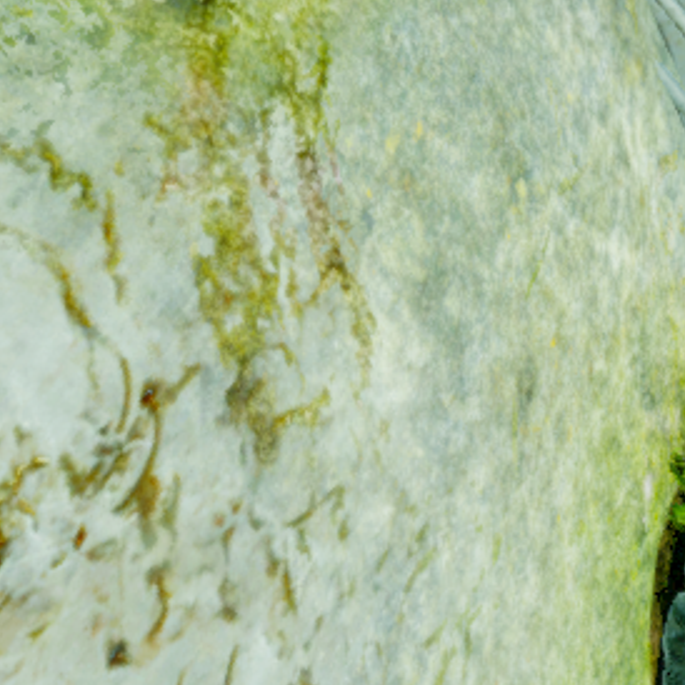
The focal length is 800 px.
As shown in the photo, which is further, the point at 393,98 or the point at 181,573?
the point at 393,98

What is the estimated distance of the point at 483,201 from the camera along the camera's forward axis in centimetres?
332

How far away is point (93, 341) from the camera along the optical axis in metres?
2.20

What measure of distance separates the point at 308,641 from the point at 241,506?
0.49 m

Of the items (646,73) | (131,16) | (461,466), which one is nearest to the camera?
(131,16)

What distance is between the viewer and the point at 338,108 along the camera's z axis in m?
2.77

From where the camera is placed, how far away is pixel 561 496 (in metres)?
3.81

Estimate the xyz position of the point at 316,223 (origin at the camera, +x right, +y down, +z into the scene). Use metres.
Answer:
(-0.09, -0.41, 2.69)

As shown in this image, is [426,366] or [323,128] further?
[426,366]

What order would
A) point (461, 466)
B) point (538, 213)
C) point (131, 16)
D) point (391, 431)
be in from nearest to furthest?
point (131, 16), point (391, 431), point (461, 466), point (538, 213)

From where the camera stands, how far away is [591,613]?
408cm

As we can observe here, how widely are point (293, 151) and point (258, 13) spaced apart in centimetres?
47

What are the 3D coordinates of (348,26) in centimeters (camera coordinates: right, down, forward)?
(2, -116, 280)

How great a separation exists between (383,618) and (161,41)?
2.04 metres

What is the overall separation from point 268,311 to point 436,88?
1.24 m

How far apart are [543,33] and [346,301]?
6.35ft

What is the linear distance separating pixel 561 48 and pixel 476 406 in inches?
75.0

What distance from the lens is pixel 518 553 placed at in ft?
11.5

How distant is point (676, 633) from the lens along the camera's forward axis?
4583mm

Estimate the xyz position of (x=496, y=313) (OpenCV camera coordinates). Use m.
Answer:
(0.63, -0.14, 3.38)

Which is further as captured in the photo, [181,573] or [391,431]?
[391,431]

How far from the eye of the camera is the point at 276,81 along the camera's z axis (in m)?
2.58

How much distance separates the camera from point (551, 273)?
370 cm
